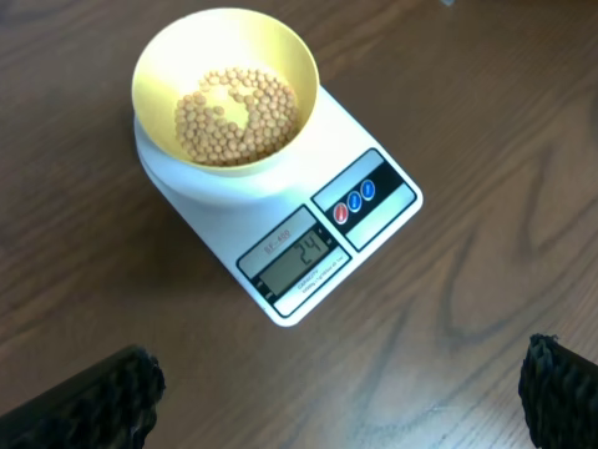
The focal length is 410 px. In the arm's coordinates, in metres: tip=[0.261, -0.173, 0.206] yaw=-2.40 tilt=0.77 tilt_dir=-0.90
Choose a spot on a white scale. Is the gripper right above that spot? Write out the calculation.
White scale: at (290, 238)
Where the gripper would land: (317, 359)
Error right in the image ≈ -0.023 m
Error up in the image ≈ 0.085 m
Image right, in the arm's axes = (cos(yaw), sin(yaw)) = (cos(-2.40), sin(-2.40)) = (-0.737, -0.675)
Image up, in the arm's axes = (-sin(yaw), cos(yaw)) = (0.675, -0.737)
Move = error right * image right + error up * image up = -0.023 * (-0.737, -0.675) + 0.085 * (0.675, -0.737) = (0.074, -0.047) m
Target = tip + move = (0.261, -0.173) + (0.074, -0.047) = (0.335, -0.220) m
Distance to move = sqrt(0.074^2 + (-0.047)^2) = 0.088 m
Lined up (within 0.02 m)? 0.088 >= 0.02, so no
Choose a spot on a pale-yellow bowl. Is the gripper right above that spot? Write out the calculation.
Pale-yellow bowl: at (223, 38)
Where the gripper would land: (317, 359)
Error right in the image ≈ -0.075 m
Error up in the image ≈ 0.218 m
Image right, in the arm's axes = (cos(yaw), sin(yaw)) = (cos(-2.40), sin(-2.40)) = (-0.737, -0.675)
Image up, in the arm's axes = (-sin(yaw), cos(yaw)) = (0.675, -0.737)
Move = error right * image right + error up * image up = -0.075 * (-0.737, -0.675) + 0.218 * (0.675, -0.737) = (0.202, -0.110) m
Target = tip + move = (0.261, -0.173) + (0.202, -0.110) = (0.463, -0.283) m
Distance to move = sqrt(0.202^2 + (-0.110)^2) = 0.230 m
Lined up (within 0.02 m)? 0.230 >= 0.02, so no
